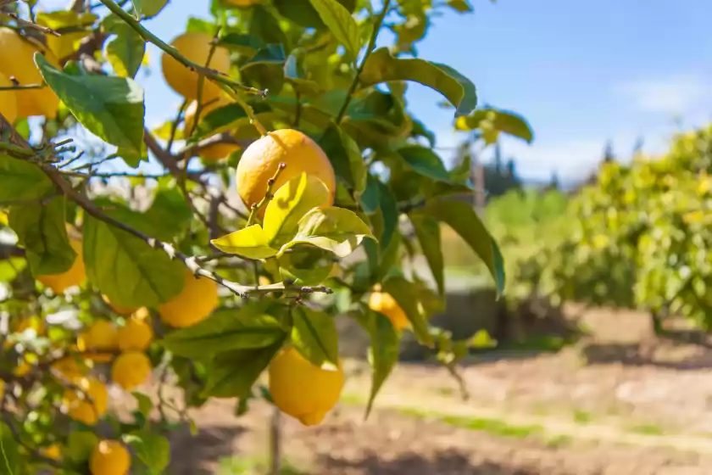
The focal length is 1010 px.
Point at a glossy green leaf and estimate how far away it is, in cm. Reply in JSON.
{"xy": [227, 332], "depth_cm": 83.0}
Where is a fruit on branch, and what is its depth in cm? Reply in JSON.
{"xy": [271, 159], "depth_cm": 69.3}
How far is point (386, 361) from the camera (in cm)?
90.8
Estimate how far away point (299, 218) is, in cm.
63.9
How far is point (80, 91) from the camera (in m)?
0.643
